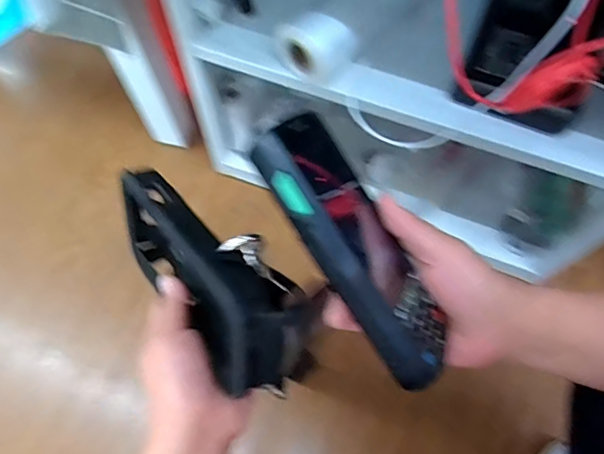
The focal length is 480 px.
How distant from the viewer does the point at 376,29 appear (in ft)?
1.94

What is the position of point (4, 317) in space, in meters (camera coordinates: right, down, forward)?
(-0.436, 0.132, 0.699)

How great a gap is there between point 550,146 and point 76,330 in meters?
0.66

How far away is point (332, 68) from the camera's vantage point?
0.51 meters

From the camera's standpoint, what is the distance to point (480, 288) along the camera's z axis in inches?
10.99

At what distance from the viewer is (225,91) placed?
69.0 cm

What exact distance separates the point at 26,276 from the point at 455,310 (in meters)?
0.68

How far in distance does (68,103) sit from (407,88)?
2.140 feet

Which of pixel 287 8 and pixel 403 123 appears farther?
pixel 287 8

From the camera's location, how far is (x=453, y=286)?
11.10 inches

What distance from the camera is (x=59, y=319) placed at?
70.2 cm

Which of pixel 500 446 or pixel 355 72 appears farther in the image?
pixel 500 446

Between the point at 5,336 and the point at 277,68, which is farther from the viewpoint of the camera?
the point at 5,336

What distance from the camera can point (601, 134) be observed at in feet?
1.60

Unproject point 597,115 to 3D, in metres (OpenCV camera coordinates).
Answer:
(0.295, -0.112, 0.475)

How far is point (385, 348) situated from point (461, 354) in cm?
7.8

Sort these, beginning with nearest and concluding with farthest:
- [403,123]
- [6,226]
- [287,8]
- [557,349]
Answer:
[557,349] < [403,123] < [287,8] < [6,226]

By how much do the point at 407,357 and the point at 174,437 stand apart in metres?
0.15

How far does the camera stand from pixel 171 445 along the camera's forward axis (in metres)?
0.28

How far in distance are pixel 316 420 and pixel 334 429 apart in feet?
0.09

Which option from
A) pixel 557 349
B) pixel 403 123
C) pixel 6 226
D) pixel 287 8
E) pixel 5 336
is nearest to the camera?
pixel 557 349

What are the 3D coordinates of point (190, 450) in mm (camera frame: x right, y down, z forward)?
(-66, 131, 281)

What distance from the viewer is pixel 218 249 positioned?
27.9 cm
